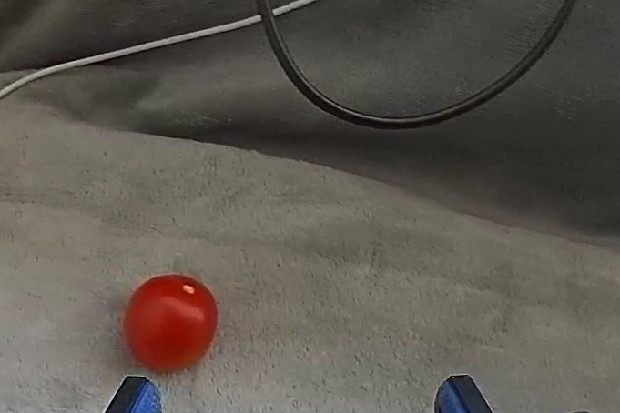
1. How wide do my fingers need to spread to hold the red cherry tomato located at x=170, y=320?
about 3.0 cm
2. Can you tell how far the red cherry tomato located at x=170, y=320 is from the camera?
about 17.2 cm
